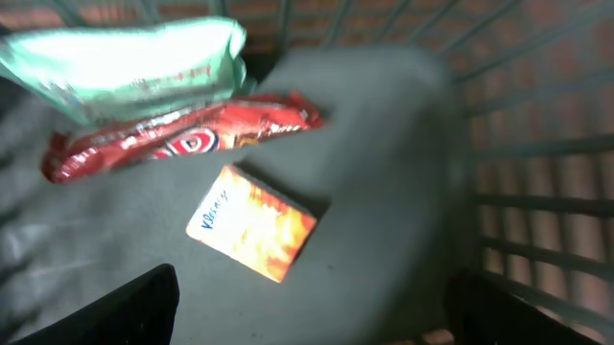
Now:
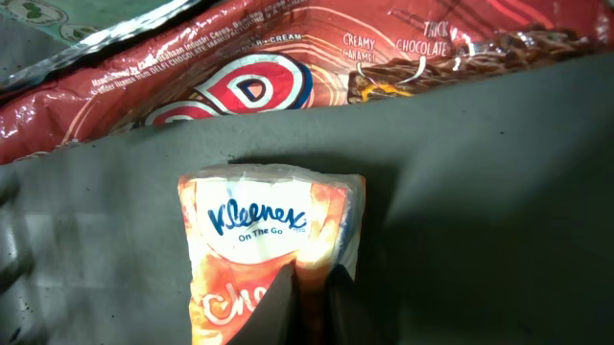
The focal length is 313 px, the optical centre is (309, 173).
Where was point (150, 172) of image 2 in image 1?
[128, 189]
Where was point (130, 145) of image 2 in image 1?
[115, 174]
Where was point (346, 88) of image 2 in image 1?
[233, 142]
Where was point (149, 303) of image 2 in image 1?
[126, 266]
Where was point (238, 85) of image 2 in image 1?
[186, 141]
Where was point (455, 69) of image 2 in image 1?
[270, 134]
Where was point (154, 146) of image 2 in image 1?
[131, 174]
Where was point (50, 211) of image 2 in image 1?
[49, 222]
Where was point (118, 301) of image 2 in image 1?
[103, 271]
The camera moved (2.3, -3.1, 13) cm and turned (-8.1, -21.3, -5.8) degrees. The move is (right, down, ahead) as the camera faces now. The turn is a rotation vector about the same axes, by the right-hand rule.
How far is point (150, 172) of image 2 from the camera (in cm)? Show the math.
In image 1: (128, 189)
Lens distortion: small
With the camera's turn undone = (128, 189) rotated by (8.1, 21.3, 5.8) degrees = (262, 134)
Disparity in x = 262 − 150 = 112 px
Pixels from centre = 262 − 309 = -47 px
Depth = (focal length × move right − pixels from centre × move ahead) / disparity = (313 × 2.3 − (-47) × 13) / 112 = (719.9 − (-611)) / 112 = 1330.9 / 112 = 11.9 cm
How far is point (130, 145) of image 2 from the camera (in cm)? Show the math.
In image 1: (115, 174)
Lens distortion: small
With the camera's turn undone = (115, 174) rotated by (8.1, 21.3, 5.8) degrees = (252, 120)
Disparity in x = 252 − 130 = 122 px
Pixels from centre = 252 − 309 = -57 px
Depth = (focal length × move right − pixels from centre × move ahead) / disparity = (313 × 2.3 − (-57) × 13) / 122 = (719.9 − (-741)) / 122 = 1460.9 / 122 = 12.0 cm
